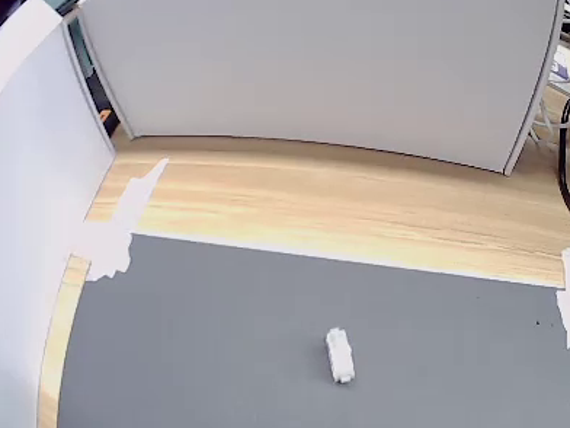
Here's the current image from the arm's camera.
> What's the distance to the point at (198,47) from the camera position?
Around 25 centimetres.
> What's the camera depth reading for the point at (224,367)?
About 23 centimetres from the camera.
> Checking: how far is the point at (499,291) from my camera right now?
Looks like 23 centimetres.
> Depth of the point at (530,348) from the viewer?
About 21 centimetres from the camera.
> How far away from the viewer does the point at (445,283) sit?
The depth is 24 centimetres.
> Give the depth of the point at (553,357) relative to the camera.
Maybe 20 centimetres.
